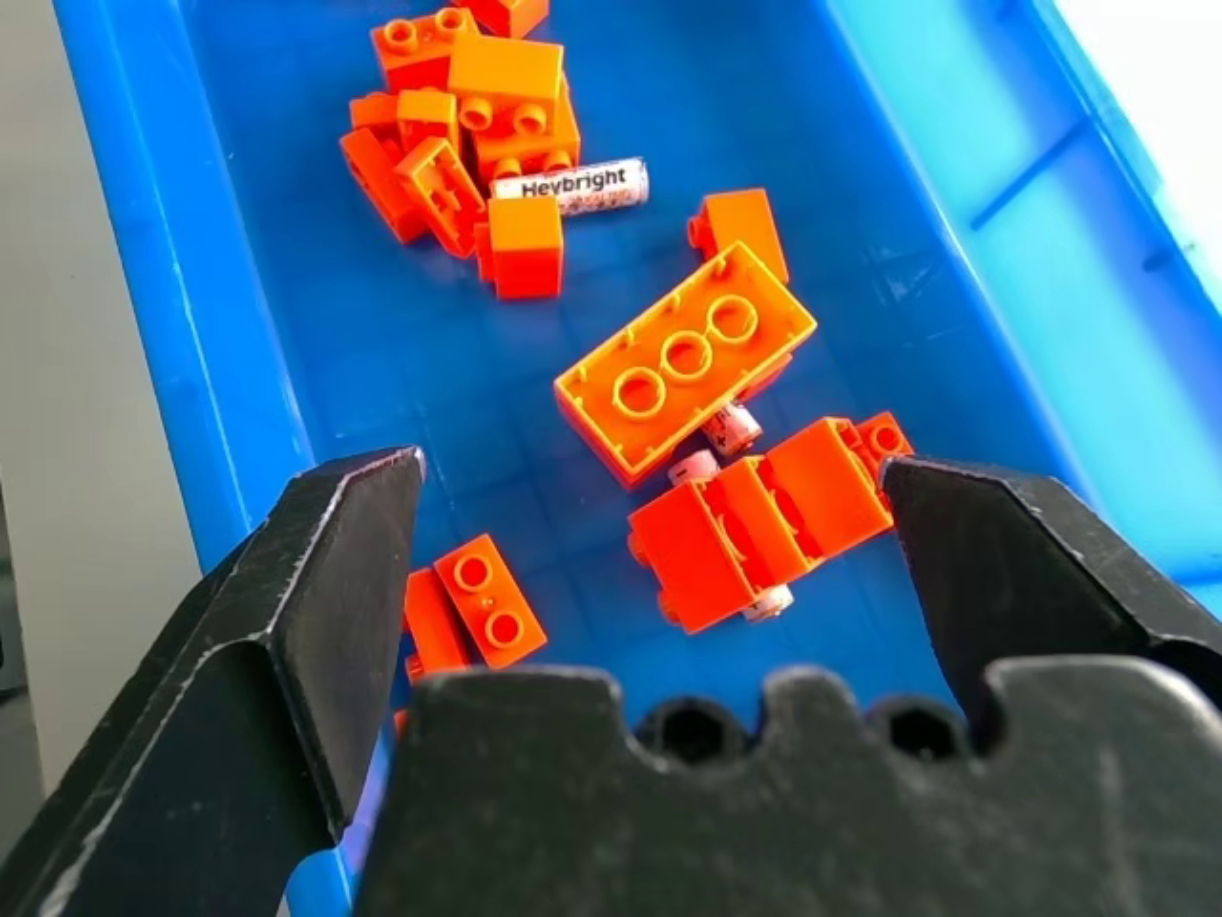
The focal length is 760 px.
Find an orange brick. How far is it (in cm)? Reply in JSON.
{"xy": [482, 587], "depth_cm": 17.6}
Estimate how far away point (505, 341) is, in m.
0.214
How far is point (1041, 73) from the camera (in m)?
0.193
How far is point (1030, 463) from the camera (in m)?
0.213
